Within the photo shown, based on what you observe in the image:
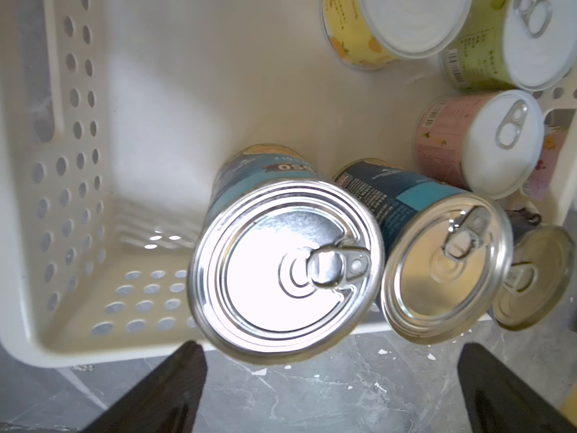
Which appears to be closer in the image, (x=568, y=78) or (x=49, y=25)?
(x=49, y=25)

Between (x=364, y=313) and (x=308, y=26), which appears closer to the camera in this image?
(x=364, y=313)

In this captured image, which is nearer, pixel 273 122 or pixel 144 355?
pixel 144 355

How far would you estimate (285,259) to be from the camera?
113 mm

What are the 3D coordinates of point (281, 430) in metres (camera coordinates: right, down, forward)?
(-0.005, 0.226, 0.316)

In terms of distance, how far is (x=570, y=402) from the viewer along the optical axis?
469mm

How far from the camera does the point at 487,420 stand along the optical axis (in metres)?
0.07

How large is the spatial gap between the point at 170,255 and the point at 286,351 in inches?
5.28

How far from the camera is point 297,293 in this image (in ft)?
0.39

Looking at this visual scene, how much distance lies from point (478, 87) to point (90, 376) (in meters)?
0.39

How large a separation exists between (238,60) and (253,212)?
0.13 meters

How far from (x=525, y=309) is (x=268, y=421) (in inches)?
10.81

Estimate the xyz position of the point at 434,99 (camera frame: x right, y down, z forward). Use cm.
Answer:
(13.0, -9.8, 21.8)

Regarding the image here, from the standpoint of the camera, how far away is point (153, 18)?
0.17 metres

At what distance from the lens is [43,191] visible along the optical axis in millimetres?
134

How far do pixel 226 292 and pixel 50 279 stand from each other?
91mm

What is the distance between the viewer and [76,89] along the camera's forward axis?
14.8 centimetres

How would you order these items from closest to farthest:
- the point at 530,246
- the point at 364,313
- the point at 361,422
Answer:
the point at 364,313, the point at 530,246, the point at 361,422

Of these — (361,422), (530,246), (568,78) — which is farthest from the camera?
(361,422)

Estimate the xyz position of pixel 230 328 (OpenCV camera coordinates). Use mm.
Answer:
(-22, 42, 116)

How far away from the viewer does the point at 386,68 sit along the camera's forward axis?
0.20 m

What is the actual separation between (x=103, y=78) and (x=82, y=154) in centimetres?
4.8

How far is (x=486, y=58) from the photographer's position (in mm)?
170
